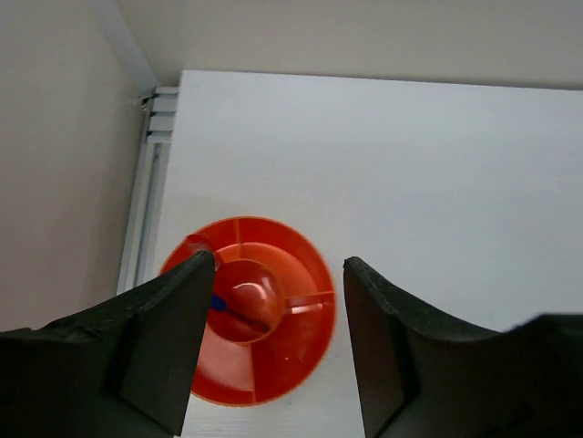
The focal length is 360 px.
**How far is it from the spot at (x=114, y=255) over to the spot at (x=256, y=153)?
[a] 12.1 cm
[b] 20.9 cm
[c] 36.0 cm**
[b] 20.9 cm

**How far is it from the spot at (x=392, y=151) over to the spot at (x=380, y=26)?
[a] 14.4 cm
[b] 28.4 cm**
[a] 14.4 cm

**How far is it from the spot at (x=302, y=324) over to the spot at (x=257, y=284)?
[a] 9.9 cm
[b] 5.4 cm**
[b] 5.4 cm

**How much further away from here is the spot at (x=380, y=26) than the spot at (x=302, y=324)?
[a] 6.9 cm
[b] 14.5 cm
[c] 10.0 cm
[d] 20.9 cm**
[c] 10.0 cm

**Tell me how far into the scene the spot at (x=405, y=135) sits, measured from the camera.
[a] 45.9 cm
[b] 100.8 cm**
[a] 45.9 cm

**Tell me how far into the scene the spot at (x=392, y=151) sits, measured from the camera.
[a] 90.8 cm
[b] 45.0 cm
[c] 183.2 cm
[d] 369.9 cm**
[b] 45.0 cm

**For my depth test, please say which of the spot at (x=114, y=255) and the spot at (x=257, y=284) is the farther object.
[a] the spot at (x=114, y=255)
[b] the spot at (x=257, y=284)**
[a] the spot at (x=114, y=255)

